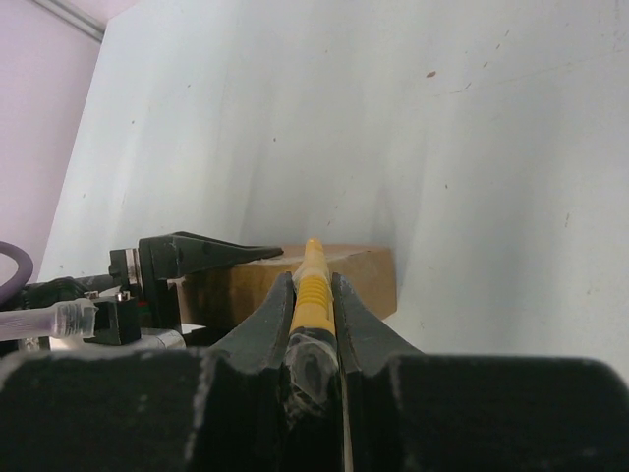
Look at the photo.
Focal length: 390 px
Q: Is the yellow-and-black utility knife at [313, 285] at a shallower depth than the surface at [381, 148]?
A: yep
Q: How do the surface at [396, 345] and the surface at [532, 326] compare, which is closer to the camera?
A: the surface at [396, 345]
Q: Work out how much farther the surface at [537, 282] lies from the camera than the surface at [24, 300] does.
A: 4.5 cm
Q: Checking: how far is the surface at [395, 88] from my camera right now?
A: 33.6 cm
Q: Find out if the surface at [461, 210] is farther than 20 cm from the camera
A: yep
